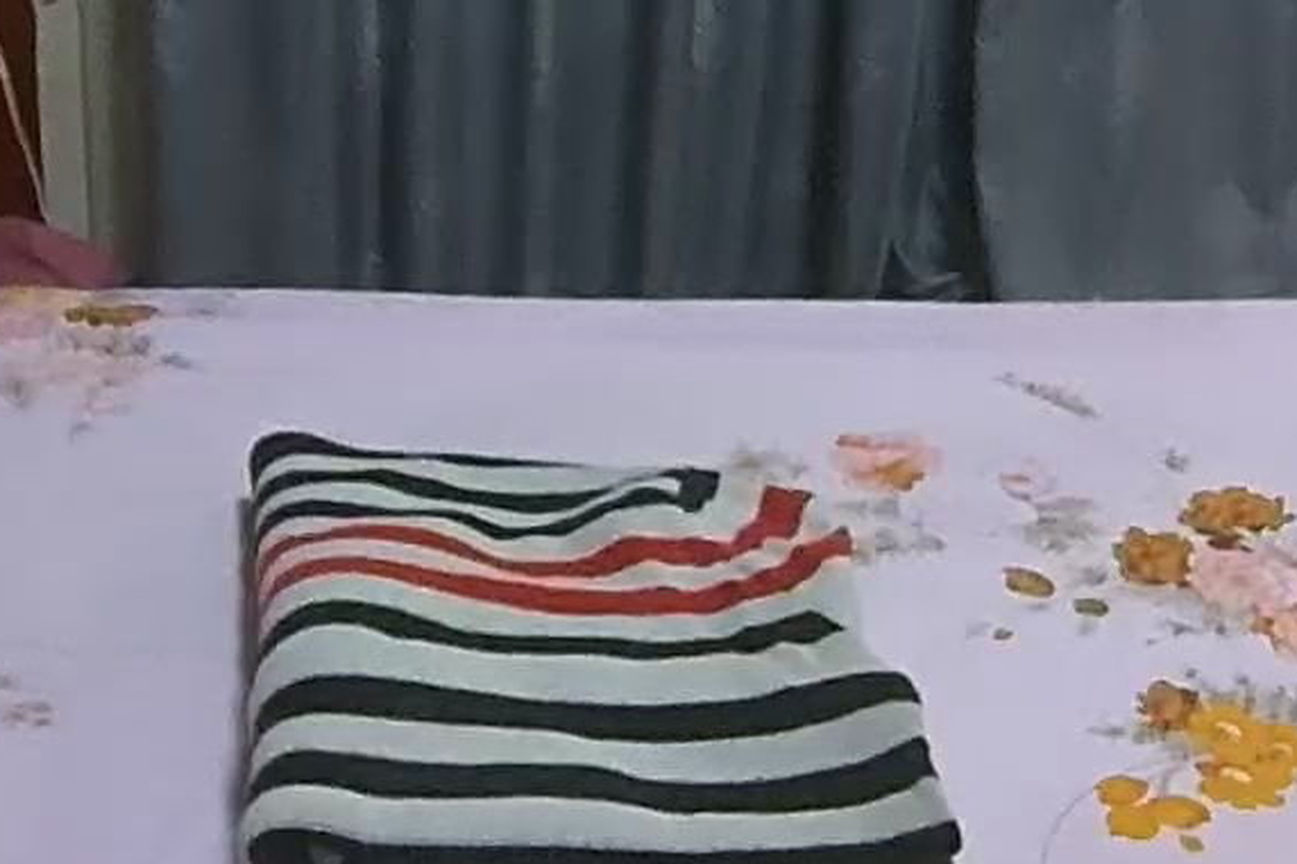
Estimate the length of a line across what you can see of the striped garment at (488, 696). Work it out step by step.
True size ≈ 21.9 cm
Opposite edges: (240, 691), (922, 707)
Apparent size = √((922 − 240)² + (707 − 691)²) = 682 px
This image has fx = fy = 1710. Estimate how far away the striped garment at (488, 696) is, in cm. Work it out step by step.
Depth = focal length × true size ÷ apparent size = 1710 × 21.9 ÷ 682 = 54.9 cm
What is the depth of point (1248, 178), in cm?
201.0
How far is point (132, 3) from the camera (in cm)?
190.9
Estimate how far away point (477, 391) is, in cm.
88.3
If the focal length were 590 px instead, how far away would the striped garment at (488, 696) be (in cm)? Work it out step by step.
Depth = focal length × true size ÷ apparent size = 590 × 21.9 ÷ 682 = 18.9 cm
